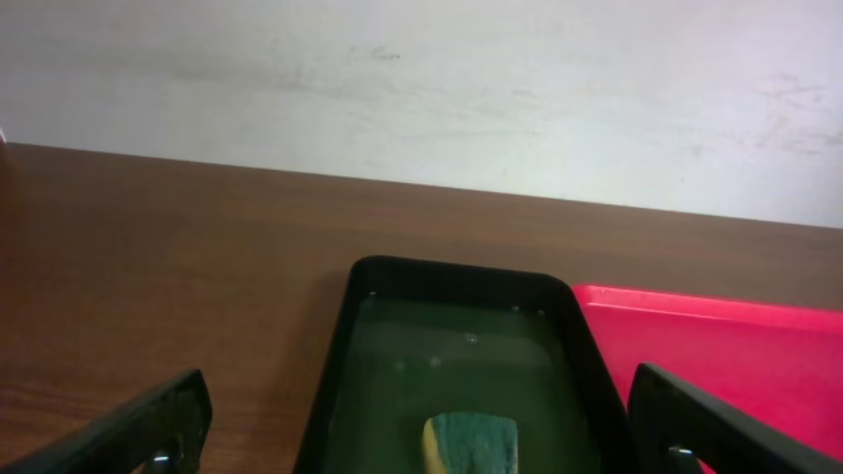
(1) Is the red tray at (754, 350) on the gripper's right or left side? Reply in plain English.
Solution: With the gripper as reference, the red tray at (754, 350) sits to the right.
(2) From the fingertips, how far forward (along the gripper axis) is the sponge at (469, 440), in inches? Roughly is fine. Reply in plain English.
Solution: Depth-wise, along the approach, the sponge at (469, 440) lies in front of the fingers by 4 inches.
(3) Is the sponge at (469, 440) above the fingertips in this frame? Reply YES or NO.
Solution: NO.
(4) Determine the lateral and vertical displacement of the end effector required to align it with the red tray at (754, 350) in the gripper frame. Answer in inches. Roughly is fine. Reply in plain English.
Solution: To line the gripper up with the red tray at (754, 350) in its own frame, it should move 12 inches to the right and 7 inches down.
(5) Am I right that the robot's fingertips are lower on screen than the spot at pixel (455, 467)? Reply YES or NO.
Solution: NO.
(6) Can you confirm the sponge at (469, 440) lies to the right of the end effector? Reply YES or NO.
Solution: YES
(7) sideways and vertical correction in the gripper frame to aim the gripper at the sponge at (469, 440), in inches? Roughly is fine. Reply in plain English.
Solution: To line the gripper up with the sponge at (469, 440) in its own frame, it should move 1 inch to the right and 5 inches down.
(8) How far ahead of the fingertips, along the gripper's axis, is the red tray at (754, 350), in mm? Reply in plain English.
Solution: In the pointing direction, the distance still to close between the jaws and the red tray at (754, 350) is 231 millimeters.
